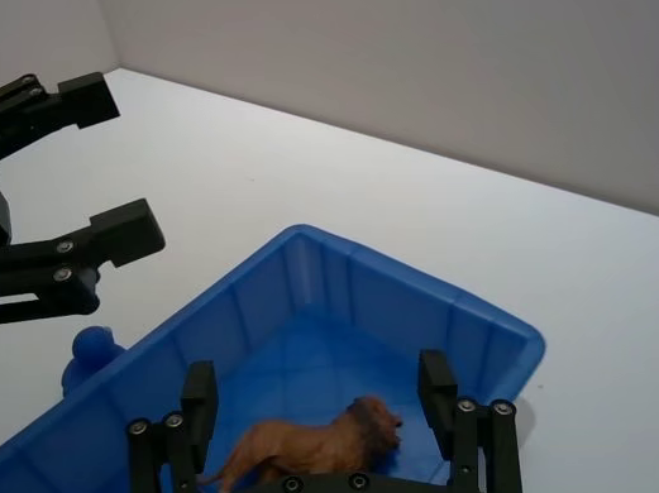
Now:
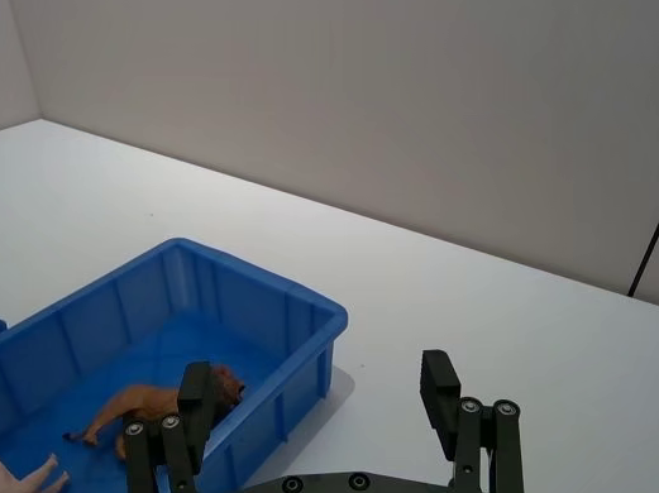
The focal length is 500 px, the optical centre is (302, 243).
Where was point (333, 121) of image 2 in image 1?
[472, 58]
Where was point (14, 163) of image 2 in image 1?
hidden
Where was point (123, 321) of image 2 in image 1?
[242, 330]
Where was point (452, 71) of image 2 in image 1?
out of view
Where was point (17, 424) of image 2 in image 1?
hidden
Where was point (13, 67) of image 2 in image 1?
[88, 14]
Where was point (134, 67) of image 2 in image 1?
[220, 4]
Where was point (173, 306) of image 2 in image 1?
[295, 303]
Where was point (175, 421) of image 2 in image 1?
on the gripper
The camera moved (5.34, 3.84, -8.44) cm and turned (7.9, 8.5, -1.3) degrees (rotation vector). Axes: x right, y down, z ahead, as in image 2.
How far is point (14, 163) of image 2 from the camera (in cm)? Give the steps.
Match in image 1: hidden, so can't triangulate
Depth ≈ 73.6 cm
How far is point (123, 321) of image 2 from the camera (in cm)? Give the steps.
Match in image 1: (242, 330)
Lens distortion: small
Without the rotation = (242, 330) rotated by (-7.9, -8.5, 1.3) degrees = (158, 405)
Parallax in y = 405 − 321 = 84 px
Pixels from centre = 405 − 243 = 162 px
Depth = (focal length × move down − pixels from centre × move ahead) ÷ parallax = (500 × 3.84 − 162 × (-8.44)) ÷ 84 = (1920 − (-1367.28)) ÷ 84 = 3287.28 ÷ 84 = 39.1 cm
